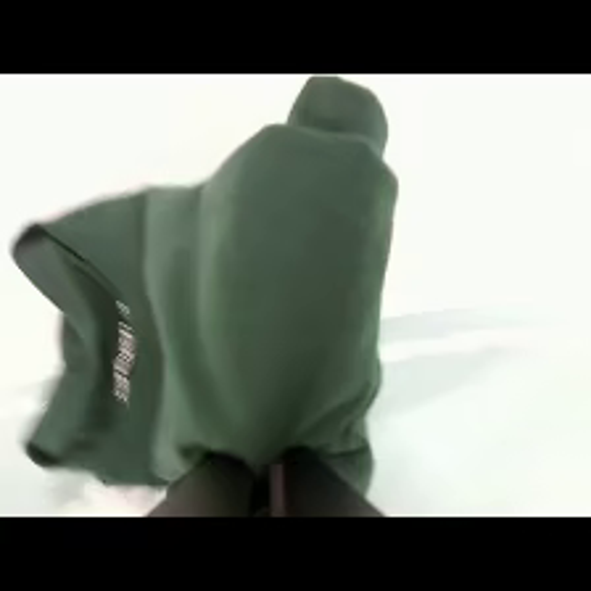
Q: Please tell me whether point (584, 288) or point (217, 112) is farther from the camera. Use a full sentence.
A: Of point (584, 288) and point (217, 112), the one with the larger depth is point (217, 112).
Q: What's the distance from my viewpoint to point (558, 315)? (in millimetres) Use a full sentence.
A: Point (558, 315) lies at roughly 293 millimetres from the camera.
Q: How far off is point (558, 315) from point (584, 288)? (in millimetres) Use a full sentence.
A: Measured in 3D, the distance from point (584, 288) to point (558, 315) is 17 millimetres.
